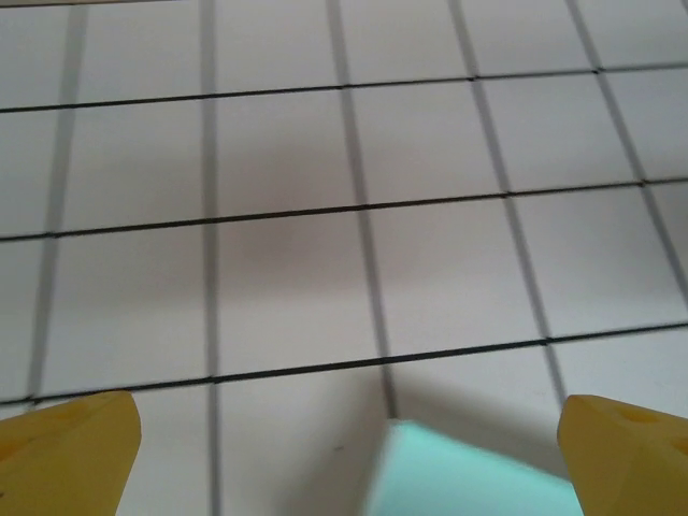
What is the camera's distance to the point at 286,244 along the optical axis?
10.72 inches

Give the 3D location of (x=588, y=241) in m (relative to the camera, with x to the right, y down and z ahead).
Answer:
(0.164, -0.013, 0.280)

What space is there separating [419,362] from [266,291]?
102mm

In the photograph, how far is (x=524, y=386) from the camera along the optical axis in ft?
0.812

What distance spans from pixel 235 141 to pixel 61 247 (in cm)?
13.1

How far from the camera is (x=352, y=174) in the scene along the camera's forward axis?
0.291 metres

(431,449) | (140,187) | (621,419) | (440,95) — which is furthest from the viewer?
(440,95)

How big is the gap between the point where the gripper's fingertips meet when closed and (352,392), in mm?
155

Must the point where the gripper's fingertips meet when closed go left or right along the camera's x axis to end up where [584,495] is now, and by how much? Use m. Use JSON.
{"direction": "right", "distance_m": 0.049}

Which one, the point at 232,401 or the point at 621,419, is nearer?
the point at 621,419

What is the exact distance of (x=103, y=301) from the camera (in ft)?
0.839

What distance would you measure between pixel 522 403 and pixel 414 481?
0.252 feet

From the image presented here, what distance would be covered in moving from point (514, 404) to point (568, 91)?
237 millimetres

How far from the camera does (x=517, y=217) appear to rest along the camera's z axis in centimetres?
28.4

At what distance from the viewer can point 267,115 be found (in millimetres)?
305

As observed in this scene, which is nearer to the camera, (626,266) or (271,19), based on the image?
(626,266)

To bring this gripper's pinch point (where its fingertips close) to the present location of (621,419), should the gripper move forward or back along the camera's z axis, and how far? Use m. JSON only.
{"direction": "back", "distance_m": 0.017}

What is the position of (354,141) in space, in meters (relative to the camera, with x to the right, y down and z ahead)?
(0.009, -0.084, 0.300)

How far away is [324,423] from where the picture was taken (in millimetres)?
237

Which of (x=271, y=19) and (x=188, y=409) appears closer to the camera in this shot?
(x=188, y=409)

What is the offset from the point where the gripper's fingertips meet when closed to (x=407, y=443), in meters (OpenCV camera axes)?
(0.035, 0.067, 0.140)

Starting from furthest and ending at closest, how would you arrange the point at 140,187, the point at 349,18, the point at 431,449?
the point at 349,18, the point at 140,187, the point at 431,449

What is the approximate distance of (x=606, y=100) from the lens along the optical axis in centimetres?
32.0

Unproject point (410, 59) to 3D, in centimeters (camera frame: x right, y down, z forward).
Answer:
(5.3, -15.5, 32.6)

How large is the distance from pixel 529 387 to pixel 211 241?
21.3cm

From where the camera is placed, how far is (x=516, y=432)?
0.783 feet

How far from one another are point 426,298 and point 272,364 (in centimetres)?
10.1
